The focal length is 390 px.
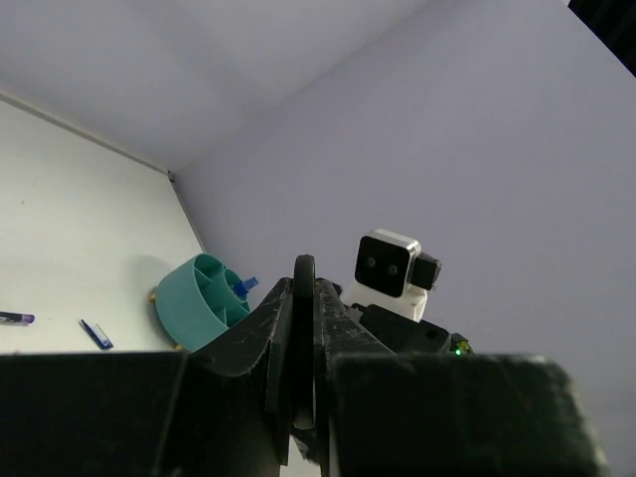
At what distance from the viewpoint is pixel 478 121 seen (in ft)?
2.660

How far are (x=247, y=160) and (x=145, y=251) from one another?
0.374 meters

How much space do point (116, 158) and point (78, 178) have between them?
0.515 ft

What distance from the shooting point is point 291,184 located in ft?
2.986

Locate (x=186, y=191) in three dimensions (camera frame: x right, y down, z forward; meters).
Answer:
(-0.340, -0.134, 0.980)

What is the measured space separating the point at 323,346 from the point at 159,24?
698 millimetres

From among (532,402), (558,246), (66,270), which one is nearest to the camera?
(532,402)

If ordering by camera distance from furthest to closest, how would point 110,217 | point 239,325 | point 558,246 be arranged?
point 558,246
point 110,217
point 239,325

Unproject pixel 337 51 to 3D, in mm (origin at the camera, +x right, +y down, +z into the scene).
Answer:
(37, -440, 881)

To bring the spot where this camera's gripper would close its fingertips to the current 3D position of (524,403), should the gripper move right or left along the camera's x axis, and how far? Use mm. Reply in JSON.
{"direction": "right", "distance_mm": 22}

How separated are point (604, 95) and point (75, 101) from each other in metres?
0.983

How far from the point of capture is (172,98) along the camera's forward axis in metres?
0.765

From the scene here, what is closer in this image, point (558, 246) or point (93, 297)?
point (93, 297)

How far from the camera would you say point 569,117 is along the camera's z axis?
766 mm

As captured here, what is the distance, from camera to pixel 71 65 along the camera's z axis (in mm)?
600

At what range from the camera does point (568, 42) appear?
782mm

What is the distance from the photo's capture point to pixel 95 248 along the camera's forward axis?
0.557 metres

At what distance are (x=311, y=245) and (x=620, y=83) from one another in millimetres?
693

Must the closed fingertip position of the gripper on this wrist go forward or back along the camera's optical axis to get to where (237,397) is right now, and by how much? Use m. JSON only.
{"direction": "back", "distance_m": 0.103}

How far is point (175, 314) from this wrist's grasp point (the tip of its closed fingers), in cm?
48.0

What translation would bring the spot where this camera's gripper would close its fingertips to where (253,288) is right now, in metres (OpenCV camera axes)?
(-0.150, 0.087, 0.754)

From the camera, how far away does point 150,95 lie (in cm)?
73.1

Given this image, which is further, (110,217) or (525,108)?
(525,108)

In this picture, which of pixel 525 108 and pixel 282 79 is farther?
pixel 282 79

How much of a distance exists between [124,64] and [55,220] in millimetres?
299

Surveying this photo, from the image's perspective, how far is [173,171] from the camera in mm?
979

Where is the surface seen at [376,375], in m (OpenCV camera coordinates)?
(0.005, 0.011, 0.033)
